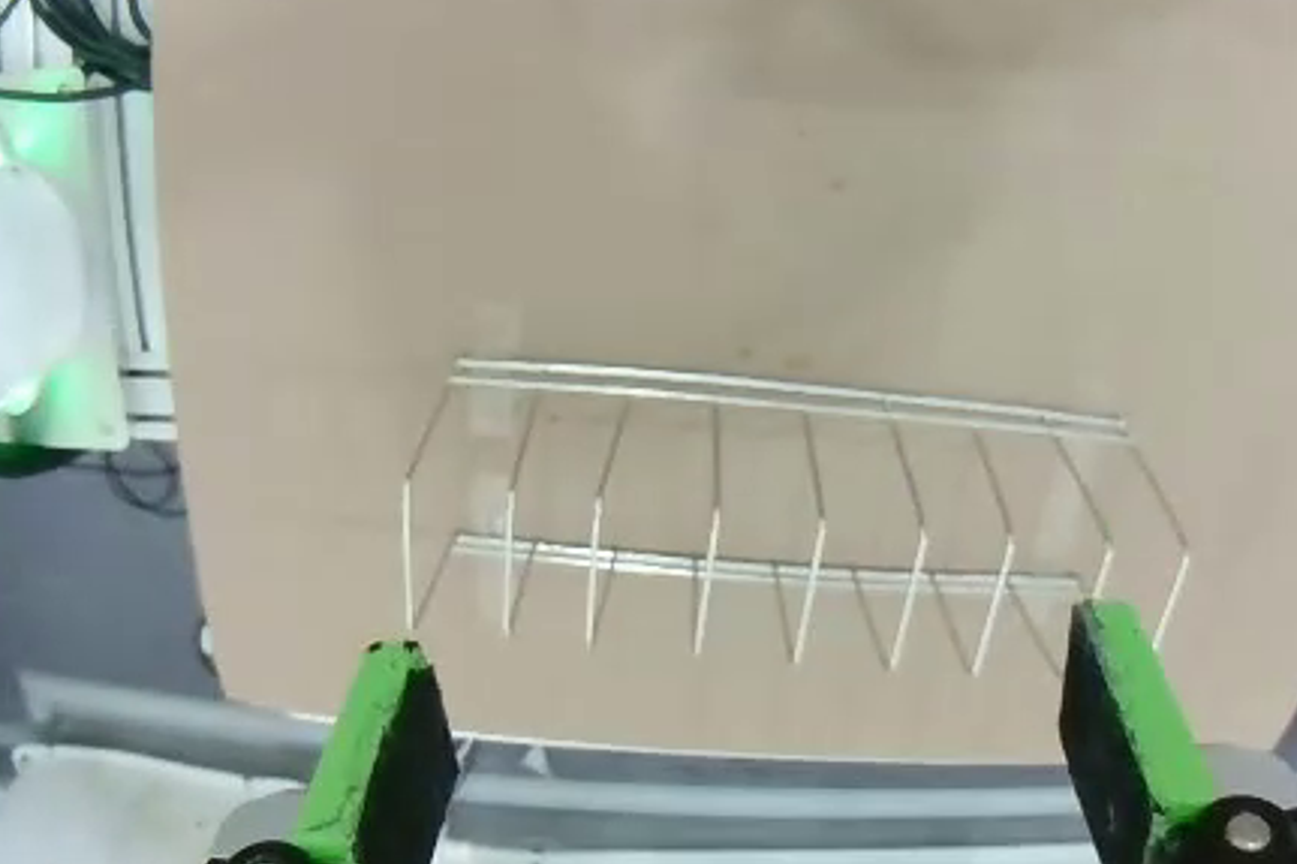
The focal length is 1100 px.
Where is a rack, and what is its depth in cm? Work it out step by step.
Location: (844, 510)
Opposite edges: (404, 493), (1188, 550)
Size in pixels = sqrt((1188 - 404)^2 + (550 - 493)^2) = 786 px
Real size: about 37.9 cm
Distance from the camera = focal length * real size / size in pixels = 1100 * 37.9 / 786 = 53.0 cm
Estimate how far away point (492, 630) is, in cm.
51.4
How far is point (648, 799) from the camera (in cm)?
178.1
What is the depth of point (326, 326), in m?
0.449
